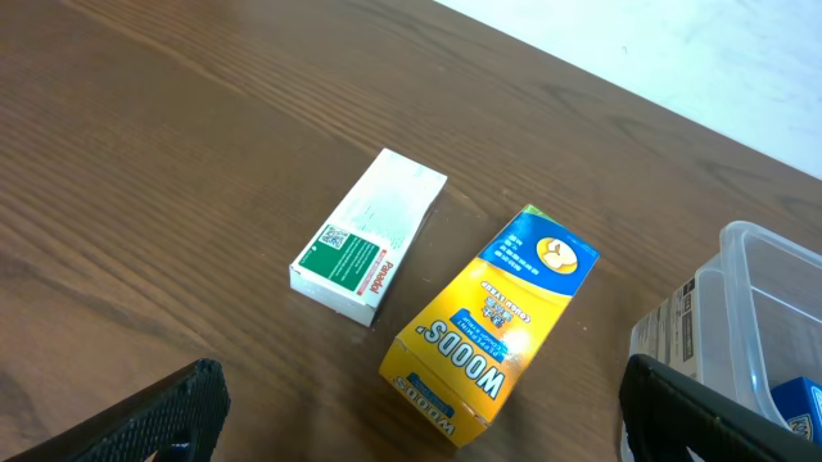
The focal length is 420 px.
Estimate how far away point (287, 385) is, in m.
0.21
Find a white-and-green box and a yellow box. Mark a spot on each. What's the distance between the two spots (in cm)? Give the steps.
White-and-green box: at (370, 236), depth ≈ 24.6 cm
Yellow box: at (495, 320), depth ≈ 21.2 cm
Gap in the image plane ≈ 7.9 cm
Depth gap = 24.6 − 21.2 = 3.4 cm
Total distance = √(gap in the image plane² + depth gap²) = √(7.9² + 3.4²) = 8.6 cm
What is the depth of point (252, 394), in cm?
20.1
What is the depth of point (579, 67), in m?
0.54
